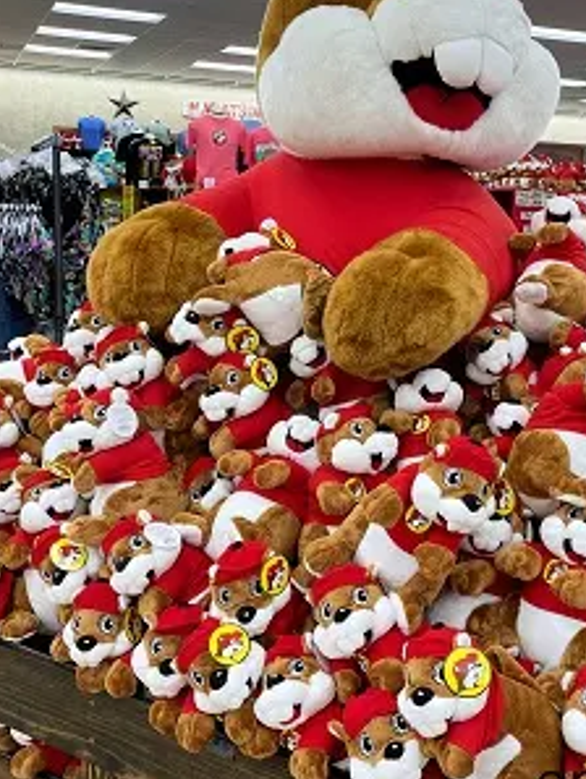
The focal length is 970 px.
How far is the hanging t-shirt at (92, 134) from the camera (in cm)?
567.6
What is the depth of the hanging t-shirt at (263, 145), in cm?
597.7
